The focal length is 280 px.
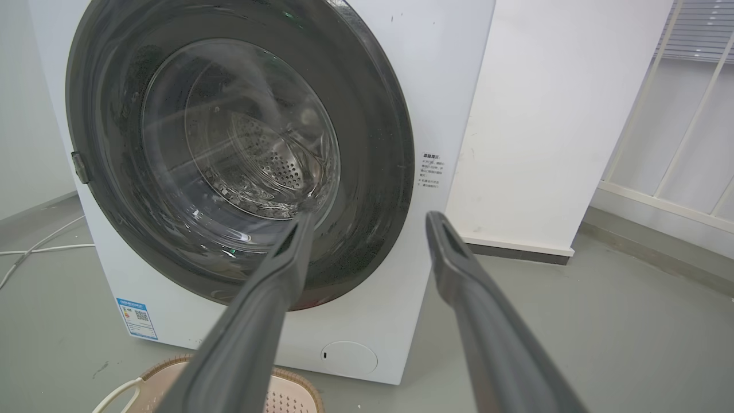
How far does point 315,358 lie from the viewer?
569 millimetres

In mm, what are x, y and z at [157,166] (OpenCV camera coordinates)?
(-322, -55, 436)

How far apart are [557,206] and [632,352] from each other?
46.5 centimetres

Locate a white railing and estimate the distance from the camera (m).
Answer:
(676, 160), 1.064 m

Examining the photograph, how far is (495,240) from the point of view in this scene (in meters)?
1.06

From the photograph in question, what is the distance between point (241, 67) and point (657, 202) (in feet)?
5.24

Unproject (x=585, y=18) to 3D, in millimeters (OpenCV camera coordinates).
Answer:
(590, -493, 739)

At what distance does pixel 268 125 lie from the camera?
43.3 cm

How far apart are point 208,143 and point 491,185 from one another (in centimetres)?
85.4

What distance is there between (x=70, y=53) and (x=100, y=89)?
5.4 centimetres

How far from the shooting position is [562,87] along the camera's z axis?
0.82 metres

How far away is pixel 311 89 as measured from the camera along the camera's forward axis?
343 millimetres

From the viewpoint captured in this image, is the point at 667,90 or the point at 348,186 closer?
the point at 348,186

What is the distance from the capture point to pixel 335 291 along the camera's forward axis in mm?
435

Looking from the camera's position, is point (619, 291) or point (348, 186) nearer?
point (348, 186)

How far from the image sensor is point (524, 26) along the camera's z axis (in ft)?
2.51

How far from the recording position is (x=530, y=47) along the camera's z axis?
2.581 feet

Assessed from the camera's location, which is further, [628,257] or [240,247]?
[628,257]
